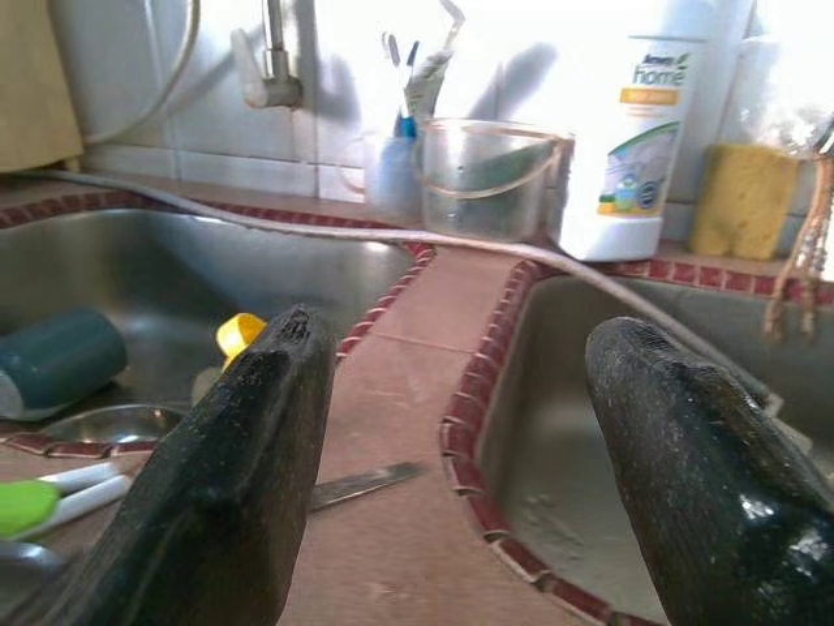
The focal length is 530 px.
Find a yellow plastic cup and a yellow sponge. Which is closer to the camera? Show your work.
Yellow plastic cup: pixel (239, 331), depth ≈ 37.0 cm
Yellow sponge: pixel (748, 185), depth ≈ 41.9 cm
Compare the depths: 37.0 < 41.9
Closer: yellow plastic cup
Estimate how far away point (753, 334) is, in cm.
40.9
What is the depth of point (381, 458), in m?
0.206
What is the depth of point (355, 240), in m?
0.484
